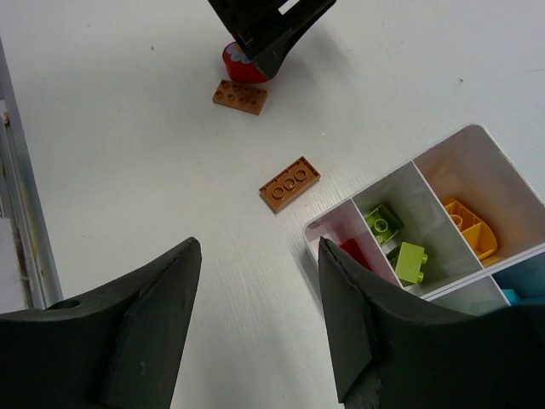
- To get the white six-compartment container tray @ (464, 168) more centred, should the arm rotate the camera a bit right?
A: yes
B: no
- A: yes
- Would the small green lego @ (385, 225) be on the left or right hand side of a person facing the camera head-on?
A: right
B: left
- B: left
